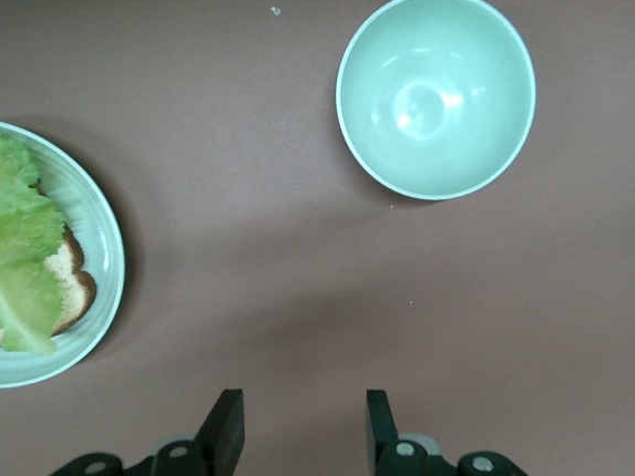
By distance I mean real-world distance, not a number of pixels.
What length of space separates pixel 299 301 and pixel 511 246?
0.599 ft

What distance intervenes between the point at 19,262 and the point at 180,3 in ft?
0.732

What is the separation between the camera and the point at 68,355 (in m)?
0.335

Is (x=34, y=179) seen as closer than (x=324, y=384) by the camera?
Yes

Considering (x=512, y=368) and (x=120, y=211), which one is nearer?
(x=120, y=211)

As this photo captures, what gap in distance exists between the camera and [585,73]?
340mm

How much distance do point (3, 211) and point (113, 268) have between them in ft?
0.261

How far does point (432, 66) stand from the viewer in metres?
0.321

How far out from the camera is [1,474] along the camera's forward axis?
0.363 meters

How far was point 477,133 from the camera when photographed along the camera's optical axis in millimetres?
320

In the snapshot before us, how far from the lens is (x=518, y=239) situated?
353mm

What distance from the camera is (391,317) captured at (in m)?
0.357

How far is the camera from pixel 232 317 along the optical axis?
13.90 inches

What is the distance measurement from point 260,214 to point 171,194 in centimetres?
7.1

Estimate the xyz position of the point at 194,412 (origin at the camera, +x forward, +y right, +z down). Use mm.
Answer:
(362, -104, 148)

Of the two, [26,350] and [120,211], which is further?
[120,211]

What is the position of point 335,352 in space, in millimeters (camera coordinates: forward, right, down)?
(359, 15, 97)

